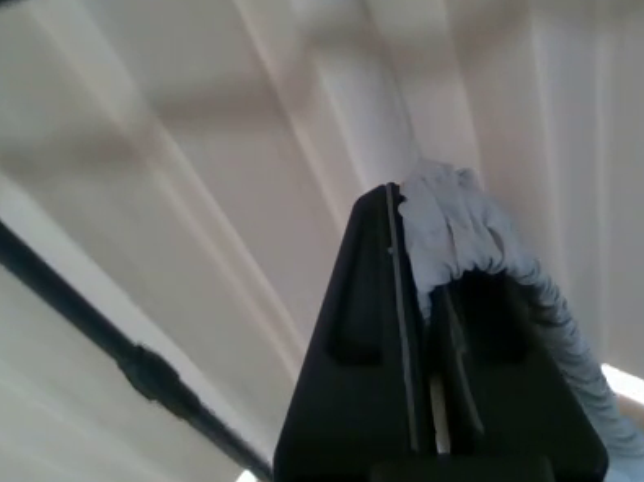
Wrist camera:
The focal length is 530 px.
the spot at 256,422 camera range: 100.1 cm
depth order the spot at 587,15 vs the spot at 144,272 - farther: The spot at 144,272
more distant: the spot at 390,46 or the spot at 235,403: The spot at 235,403
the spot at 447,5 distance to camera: 51.3 cm
